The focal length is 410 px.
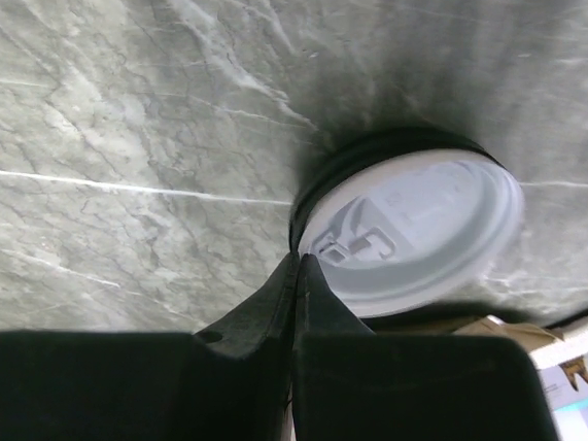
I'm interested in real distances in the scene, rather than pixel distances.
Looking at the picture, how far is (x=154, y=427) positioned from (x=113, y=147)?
0.133 m

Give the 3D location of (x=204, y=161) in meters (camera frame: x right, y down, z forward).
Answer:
(-0.034, -0.022, 0.154)

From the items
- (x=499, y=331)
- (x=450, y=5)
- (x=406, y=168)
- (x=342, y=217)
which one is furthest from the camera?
(x=499, y=331)

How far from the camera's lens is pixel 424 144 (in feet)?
0.452

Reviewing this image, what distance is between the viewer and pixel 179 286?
232 mm

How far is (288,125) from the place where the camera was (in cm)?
14.3

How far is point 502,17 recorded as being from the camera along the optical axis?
0.115 meters

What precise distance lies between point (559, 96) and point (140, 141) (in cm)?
15.2

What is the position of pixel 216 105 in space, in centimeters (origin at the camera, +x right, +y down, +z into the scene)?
(-2.5, -3.8, 13.4)

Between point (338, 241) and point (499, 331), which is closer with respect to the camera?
point (338, 241)

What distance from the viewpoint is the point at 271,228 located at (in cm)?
19.3

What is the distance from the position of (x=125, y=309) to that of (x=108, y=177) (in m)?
0.119

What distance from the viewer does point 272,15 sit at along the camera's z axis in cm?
11.1

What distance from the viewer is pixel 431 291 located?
19.2 centimetres

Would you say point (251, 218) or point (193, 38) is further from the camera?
point (251, 218)

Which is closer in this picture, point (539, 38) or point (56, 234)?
point (539, 38)

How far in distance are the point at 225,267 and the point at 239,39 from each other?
0.130m

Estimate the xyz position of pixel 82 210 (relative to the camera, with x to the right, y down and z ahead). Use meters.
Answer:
(-0.087, -0.004, 0.171)

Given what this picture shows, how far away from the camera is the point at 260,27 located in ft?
0.371

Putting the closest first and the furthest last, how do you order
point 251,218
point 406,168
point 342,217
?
point 406,168, point 342,217, point 251,218

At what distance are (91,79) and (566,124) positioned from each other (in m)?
0.171

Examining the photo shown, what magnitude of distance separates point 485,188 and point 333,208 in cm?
6.8

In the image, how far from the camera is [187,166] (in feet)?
0.510
